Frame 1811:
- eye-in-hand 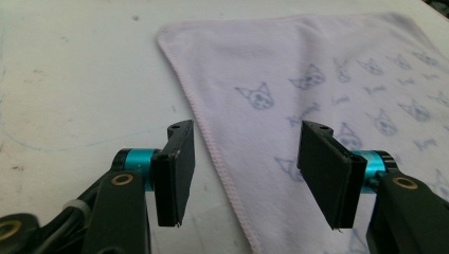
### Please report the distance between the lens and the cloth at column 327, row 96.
197 millimetres from the camera.

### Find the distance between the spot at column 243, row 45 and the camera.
I'd estimate 211 millimetres.

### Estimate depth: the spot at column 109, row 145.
Around 128 millimetres.

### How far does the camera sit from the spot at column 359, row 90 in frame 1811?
I'd estimate 216 millimetres.

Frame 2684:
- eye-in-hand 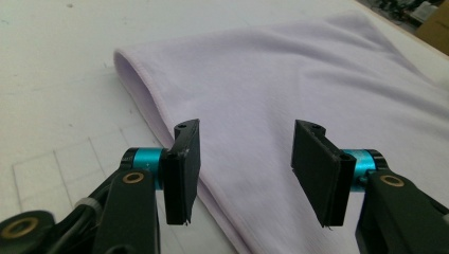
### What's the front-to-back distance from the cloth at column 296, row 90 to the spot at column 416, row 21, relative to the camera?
The spot at column 416, row 21 sits 2494 millimetres further back.

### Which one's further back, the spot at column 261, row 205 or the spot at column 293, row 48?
The spot at column 293, row 48 sits farther back.

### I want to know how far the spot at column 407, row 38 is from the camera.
Approximately 424 millimetres.

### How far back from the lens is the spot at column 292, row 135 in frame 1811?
Maybe 165 millimetres.

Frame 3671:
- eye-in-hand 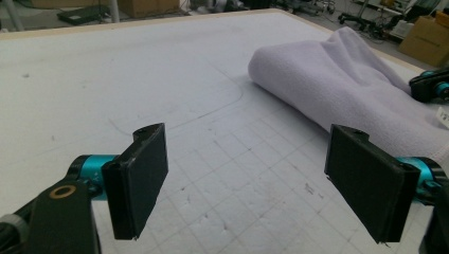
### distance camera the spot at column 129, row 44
Its depth is about 311 millimetres.

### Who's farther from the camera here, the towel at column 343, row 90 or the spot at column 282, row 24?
I'd go with the spot at column 282, row 24.

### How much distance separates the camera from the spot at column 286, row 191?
Somewhere near 173 millimetres.

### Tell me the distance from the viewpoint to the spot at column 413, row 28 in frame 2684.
Around 2690 millimetres.

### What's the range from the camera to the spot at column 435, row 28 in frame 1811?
That's 368 millimetres.

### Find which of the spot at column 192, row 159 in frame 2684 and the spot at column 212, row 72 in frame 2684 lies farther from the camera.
The spot at column 212, row 72 in frame 2684, I'd say.

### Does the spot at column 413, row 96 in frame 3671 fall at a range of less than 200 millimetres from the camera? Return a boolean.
false

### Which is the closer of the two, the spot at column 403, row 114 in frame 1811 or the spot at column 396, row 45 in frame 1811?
That would be the spot at column 403, row 114 in frame 1811.

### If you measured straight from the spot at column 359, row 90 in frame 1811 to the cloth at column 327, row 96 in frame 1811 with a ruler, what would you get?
Straight line: 44 millimetres.

